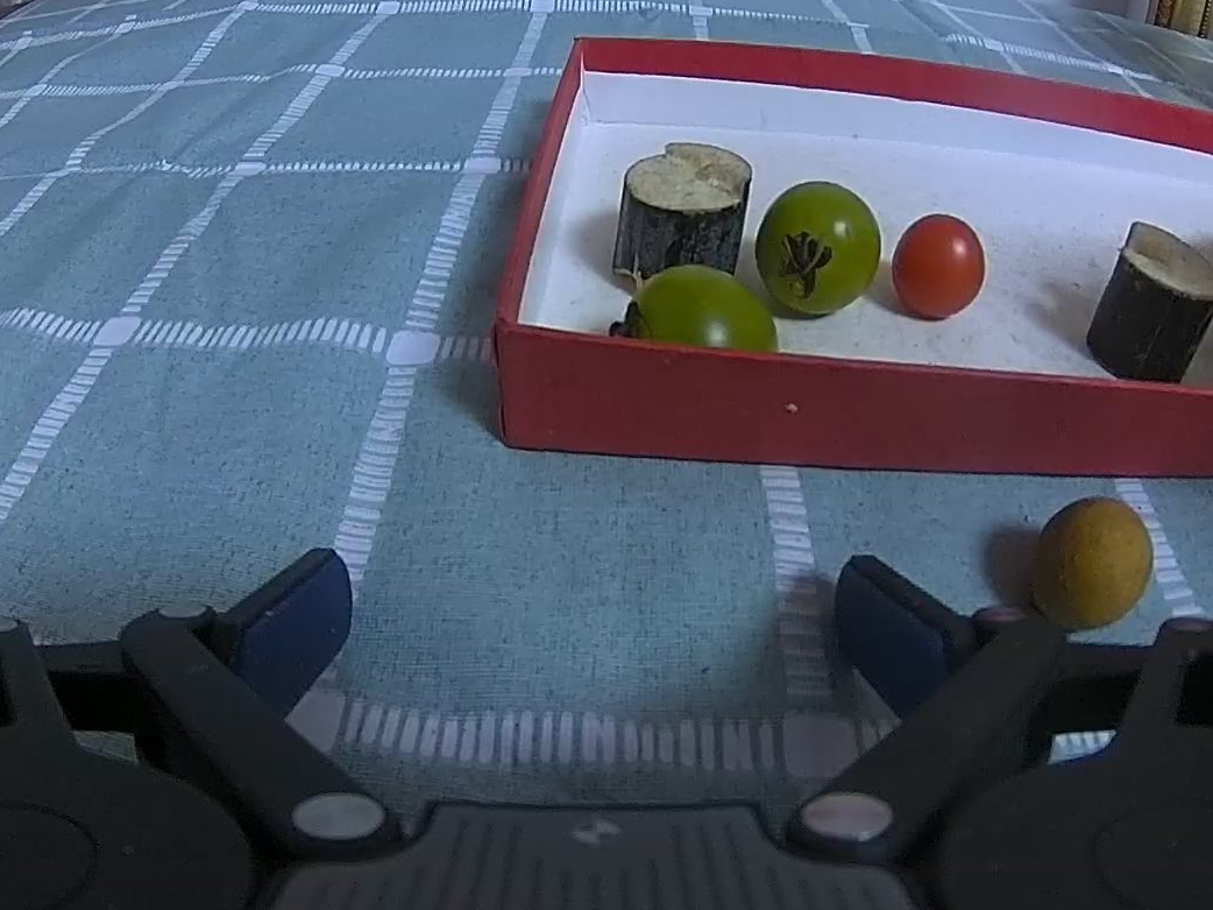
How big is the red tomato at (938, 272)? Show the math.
Real size: about 2.9 cm
Opposite edges: (938, 213), (938, 321)
Apparent size = 321 - 213 = 108 px
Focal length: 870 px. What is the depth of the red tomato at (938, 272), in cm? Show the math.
Depth = focal length * real size / apparent size = 870 * 2.9 / 108 = 23.4 cm
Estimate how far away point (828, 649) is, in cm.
15.1
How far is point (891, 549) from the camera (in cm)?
17.0
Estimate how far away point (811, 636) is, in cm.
15.3
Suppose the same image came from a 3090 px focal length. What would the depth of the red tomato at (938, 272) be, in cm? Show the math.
Depth = focal length * real size / apparent size = 3090 * 2.9 / 108 = 83.0 cm
